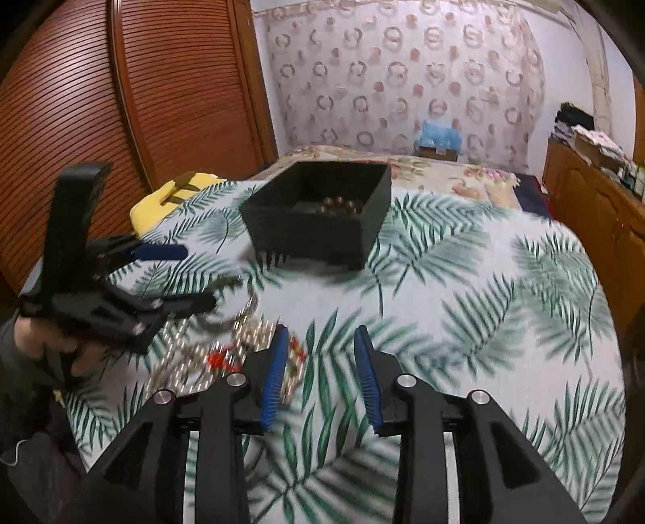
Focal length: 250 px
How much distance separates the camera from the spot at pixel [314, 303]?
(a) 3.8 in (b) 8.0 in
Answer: b
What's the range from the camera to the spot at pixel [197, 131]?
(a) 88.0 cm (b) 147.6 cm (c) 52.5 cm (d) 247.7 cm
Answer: a
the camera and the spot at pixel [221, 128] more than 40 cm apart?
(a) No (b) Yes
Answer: b
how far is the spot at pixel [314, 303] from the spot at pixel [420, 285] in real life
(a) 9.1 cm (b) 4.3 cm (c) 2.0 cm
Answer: a
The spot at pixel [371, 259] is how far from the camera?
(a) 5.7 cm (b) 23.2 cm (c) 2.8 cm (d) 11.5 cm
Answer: b
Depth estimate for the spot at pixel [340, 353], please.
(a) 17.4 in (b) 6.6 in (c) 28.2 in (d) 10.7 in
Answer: b
